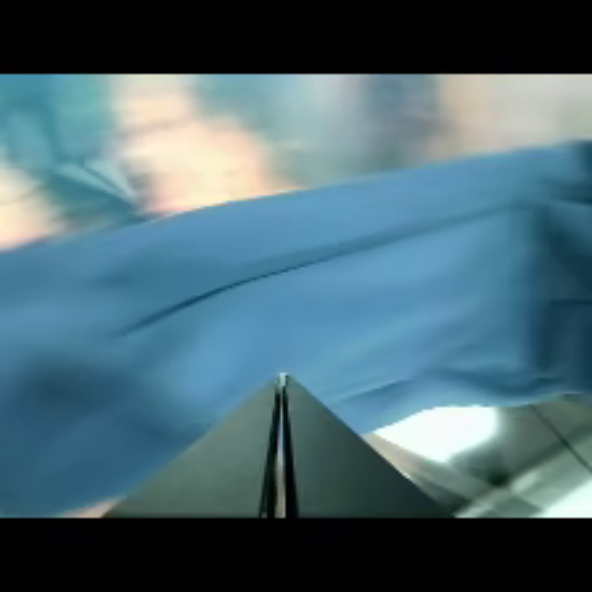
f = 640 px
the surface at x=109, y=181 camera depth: 260 millimetres.
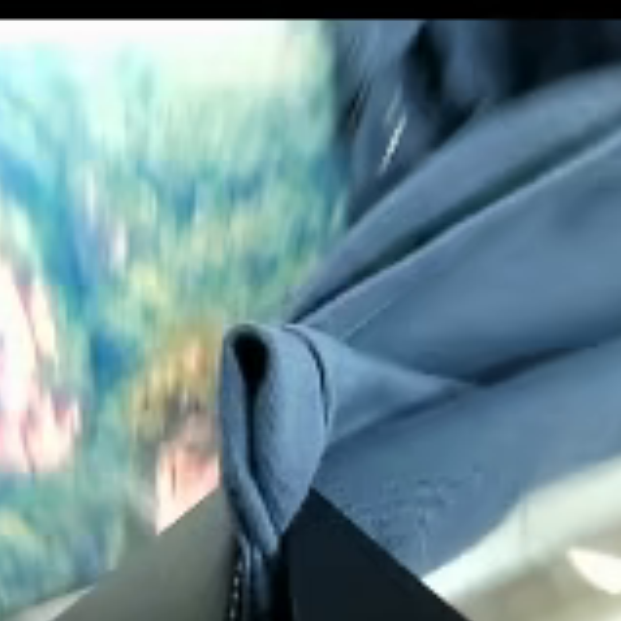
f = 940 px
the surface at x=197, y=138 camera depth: 539 millimetres.
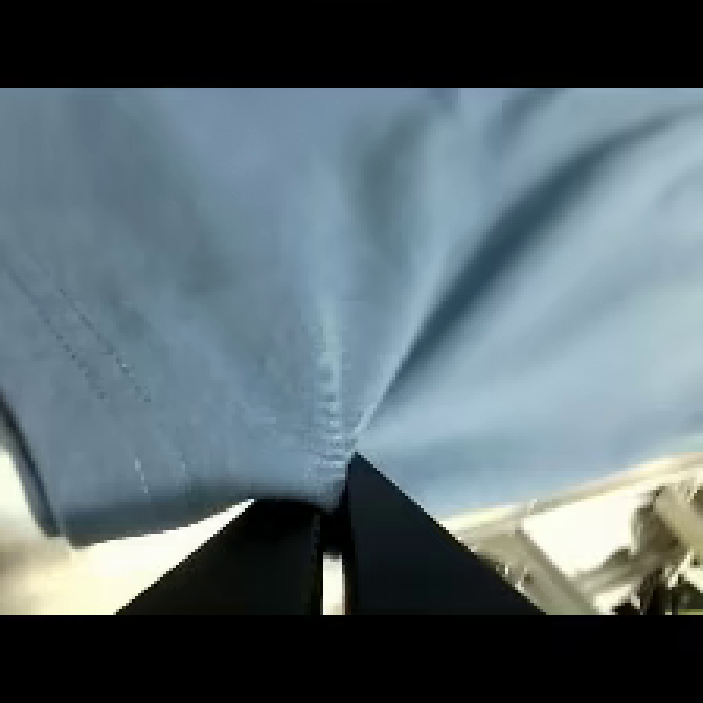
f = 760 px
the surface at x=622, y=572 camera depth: 620 millimetres.
